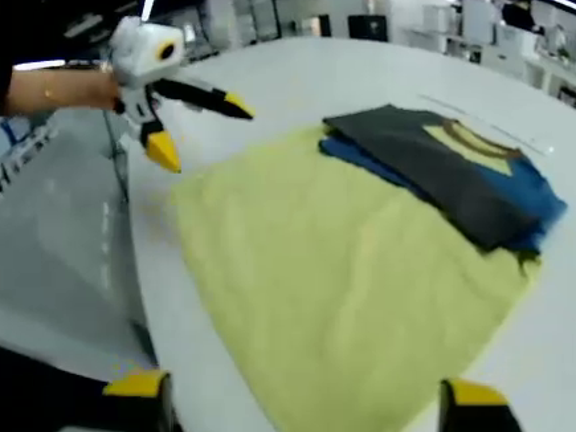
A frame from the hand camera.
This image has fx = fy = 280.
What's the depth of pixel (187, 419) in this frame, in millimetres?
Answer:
approximately 145 mm
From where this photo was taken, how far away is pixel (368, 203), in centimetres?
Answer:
approximately 27.2 cm
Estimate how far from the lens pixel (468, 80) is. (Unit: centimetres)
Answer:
approximately 60.3 cm
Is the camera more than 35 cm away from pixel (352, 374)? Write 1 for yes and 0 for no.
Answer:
0
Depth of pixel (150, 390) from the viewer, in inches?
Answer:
approximately 3.0 in
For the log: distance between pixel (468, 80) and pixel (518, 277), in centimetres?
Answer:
approximately 69.3 cm
